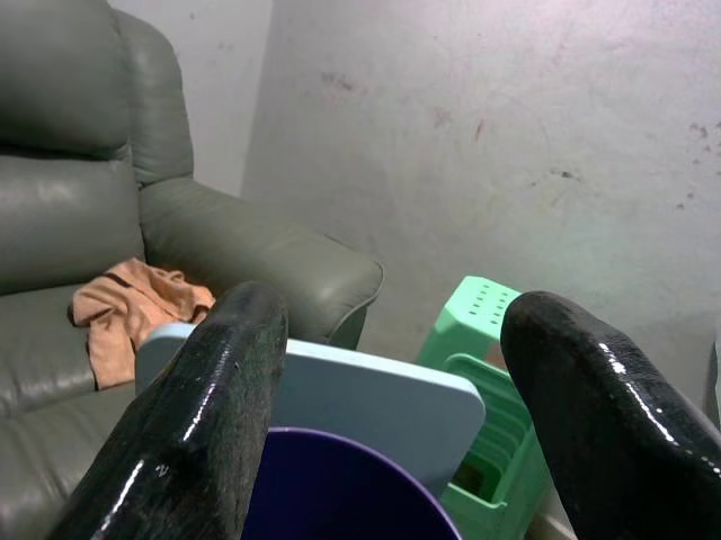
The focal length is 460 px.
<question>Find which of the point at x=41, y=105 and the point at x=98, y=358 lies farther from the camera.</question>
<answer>The point at x=41, y=105.</answer>
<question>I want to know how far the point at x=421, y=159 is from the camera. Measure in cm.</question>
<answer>111.3 cm.</answer>
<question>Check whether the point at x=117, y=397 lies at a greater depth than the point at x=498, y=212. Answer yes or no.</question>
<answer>No.</answer>
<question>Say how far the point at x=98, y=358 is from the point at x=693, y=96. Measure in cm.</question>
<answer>108.3 cm.</answer>
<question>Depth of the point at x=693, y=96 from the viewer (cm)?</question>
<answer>80.6 cm.</answer>
